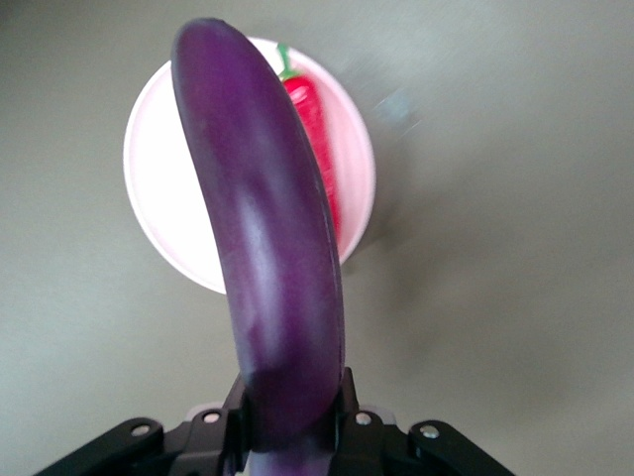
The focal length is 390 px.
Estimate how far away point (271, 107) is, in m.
0.103
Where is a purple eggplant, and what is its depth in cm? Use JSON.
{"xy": [248, 141], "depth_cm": 10.0}
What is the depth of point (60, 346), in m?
0.410
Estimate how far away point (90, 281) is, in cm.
37.6
